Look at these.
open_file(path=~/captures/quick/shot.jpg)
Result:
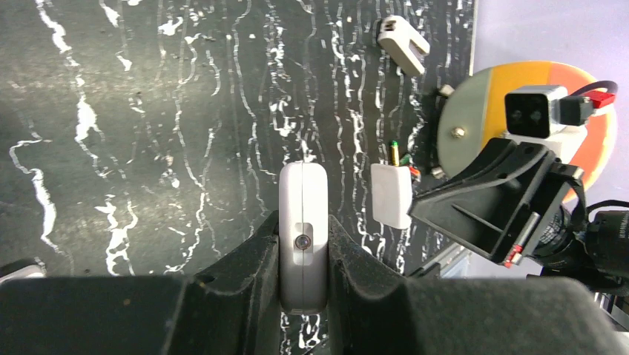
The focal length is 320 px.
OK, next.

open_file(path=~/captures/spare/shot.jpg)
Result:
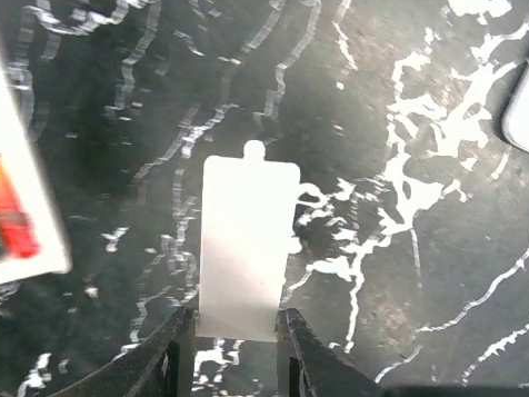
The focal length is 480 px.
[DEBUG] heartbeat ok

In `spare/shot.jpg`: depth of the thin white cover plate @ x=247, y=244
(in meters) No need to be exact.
0.13
